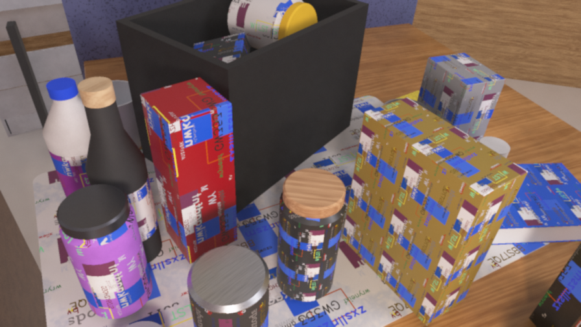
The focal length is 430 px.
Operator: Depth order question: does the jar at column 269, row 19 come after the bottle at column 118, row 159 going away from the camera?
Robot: yes
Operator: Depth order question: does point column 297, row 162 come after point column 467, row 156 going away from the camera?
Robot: yes
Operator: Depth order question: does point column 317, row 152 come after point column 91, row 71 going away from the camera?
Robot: no
